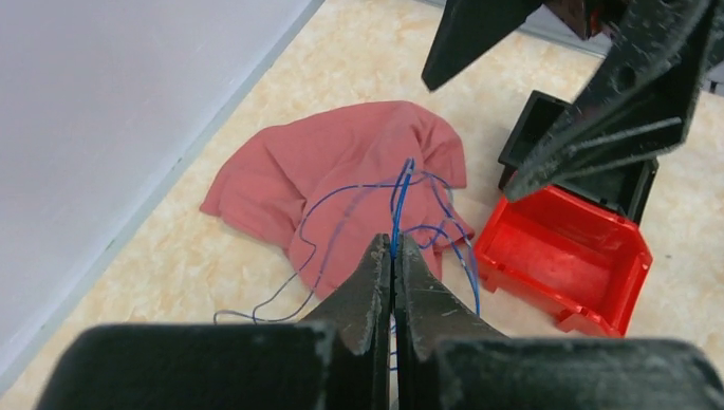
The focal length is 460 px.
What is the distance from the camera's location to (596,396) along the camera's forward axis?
0.098ft

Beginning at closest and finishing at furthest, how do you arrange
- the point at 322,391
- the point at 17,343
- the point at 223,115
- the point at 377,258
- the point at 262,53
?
the point at 322,391
the point at 377,258
the point at 17,343
the point at 223,115
the point at 262,53

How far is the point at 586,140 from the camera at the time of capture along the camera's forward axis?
18.3 centimetres

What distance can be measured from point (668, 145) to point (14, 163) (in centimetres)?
56.5

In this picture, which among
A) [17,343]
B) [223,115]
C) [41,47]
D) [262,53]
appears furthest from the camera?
[262,53]

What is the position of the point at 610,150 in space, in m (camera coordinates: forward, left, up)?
(0.196, -0.111, 0.024)

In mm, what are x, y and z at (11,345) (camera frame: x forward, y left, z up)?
(565, 408, -162)

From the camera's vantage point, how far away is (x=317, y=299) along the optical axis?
0.55 m

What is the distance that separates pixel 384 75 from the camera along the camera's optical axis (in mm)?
696

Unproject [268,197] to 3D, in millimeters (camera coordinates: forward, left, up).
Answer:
(602, 119, 11)

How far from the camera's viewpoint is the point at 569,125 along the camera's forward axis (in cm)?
17.4

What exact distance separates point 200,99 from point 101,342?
0.69 m

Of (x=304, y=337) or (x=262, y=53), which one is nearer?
(x=304, y=337)

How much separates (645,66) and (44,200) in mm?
589

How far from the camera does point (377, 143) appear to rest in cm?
58.9

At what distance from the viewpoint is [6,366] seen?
0.56m

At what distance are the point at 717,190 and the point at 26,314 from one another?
870 millimetres

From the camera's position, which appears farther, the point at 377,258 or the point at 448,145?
the point at 448,145

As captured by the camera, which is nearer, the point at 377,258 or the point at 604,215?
the point at 377,258

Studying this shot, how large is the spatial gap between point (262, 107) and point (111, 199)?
23.6 centimetres

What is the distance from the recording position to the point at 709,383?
0.099 feet

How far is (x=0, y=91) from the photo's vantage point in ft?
1.45

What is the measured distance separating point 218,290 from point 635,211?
0.51 m
